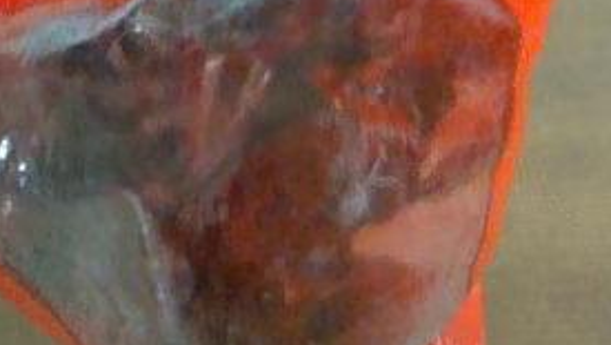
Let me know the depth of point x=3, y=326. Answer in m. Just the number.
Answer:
0.331
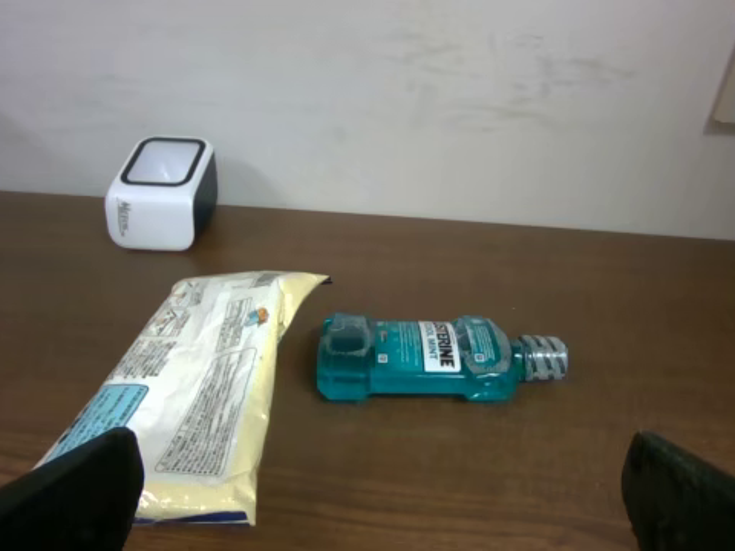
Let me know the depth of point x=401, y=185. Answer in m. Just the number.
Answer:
0.611
